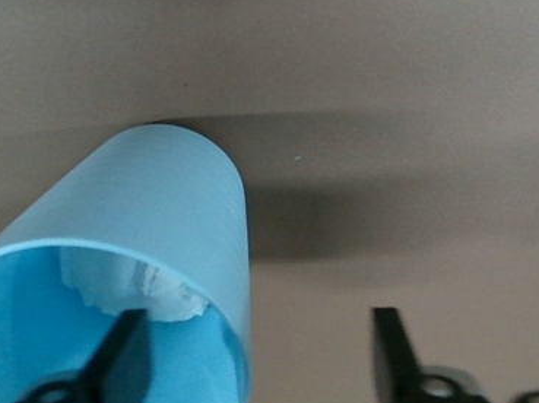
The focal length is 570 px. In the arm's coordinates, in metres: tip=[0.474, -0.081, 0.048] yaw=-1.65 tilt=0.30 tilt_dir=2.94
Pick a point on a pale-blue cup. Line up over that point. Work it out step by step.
Pale-blue cup: pixel (154, 197)
Where the gripper would land: (261, 329)
Offset right in the picture ≈ -0.025 m
Offset up in the picture ≈ 0.047 m
Picture right, in the arm's axes = (cos(yaw), sin(yaw)) = (cos(-1.65), sin(-1.65)) = (-0.079, -0.997)
Picture up, in the arm's axes = (-sin(yaw), cos(yaw)) = (0.997, -0.079)
Move = offset right × picture right + offset up × picture up = -0.025 × (-0.079, -0.997) + 0.047 × (0.997, -0.079) = (0.049, 0.021) m
Target = tip + move = (0.474, -0.081) + (0.049, 0.021) = (0.523, -0.060) m
Length of the move = √(0.049² + 0.021²) = 0.053 m
Lined up to begin with (within 0.02 m)? 0.053 ≥ 0.02, so no
